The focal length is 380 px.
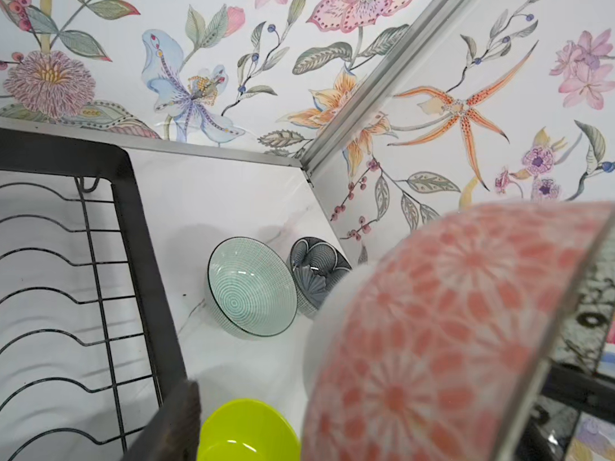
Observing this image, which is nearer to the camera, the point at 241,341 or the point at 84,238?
the point at 84,238

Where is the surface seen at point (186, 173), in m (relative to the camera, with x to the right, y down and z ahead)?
(-0.172, -0.077, 0.529)

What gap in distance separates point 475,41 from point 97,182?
0.56m

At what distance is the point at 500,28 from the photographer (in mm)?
547

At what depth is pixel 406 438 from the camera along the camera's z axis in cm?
6.8

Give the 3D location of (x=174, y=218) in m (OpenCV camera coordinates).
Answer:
(-0.169, -0.017, 0.477)

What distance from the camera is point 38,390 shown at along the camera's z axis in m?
0.29

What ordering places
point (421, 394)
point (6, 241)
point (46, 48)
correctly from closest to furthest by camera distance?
point (421, 394)
point (6, 241)
point (46, 48)

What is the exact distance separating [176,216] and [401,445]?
45.4 centimetres

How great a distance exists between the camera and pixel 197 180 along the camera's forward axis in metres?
0.54

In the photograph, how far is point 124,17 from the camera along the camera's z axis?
16.14 inches

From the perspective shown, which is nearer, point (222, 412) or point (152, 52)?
point (222, 412)

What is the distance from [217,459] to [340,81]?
544 mm

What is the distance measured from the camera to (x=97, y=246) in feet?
1.21

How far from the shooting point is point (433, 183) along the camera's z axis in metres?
0.63

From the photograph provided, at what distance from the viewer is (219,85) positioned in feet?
1.81

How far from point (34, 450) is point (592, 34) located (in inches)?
27.76

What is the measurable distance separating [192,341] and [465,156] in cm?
46.4

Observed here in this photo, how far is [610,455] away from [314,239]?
0.43 m

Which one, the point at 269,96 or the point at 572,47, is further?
the point at 269,96

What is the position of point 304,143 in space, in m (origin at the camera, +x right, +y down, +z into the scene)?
(-0.008, -0.167, 0.752)

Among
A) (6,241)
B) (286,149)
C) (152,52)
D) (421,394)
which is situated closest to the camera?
(421,394)

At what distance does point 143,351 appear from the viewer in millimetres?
349
